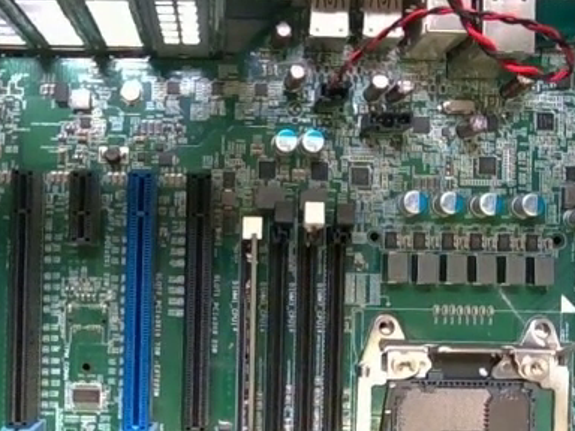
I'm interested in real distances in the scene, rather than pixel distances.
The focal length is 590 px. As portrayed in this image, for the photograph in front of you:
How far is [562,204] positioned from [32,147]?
0.192 m

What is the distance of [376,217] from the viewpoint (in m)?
0.218

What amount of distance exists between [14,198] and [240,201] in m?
0.079

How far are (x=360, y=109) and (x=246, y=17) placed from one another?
53 mm

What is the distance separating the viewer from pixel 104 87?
0.210 m

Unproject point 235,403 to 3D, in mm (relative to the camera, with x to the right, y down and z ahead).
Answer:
(-18, 67, 207)

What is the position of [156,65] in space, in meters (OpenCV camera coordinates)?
(-0.048, -0.055, 0.212)

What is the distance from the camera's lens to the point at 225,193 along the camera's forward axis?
8.30 inches

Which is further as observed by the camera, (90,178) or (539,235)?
(539,235)

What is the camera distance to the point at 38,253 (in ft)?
0.656

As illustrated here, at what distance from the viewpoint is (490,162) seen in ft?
0.734

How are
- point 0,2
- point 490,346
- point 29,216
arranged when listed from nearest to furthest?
point 0,2 < point 29,216 < point 490,346

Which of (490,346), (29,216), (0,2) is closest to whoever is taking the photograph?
(0,2)

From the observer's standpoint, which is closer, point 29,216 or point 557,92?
point 29,216

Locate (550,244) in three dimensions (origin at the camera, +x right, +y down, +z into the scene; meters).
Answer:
(0.094, 0.011, 0.224)

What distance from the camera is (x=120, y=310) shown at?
0.673 feet

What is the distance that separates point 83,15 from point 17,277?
89mm

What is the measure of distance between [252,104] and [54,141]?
0.073 metres

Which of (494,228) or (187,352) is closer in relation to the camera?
(187,352)

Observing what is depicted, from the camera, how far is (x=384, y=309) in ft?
0.708

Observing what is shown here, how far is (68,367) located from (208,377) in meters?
0.051

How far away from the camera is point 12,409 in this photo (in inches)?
7.43

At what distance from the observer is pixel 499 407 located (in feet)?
0.711
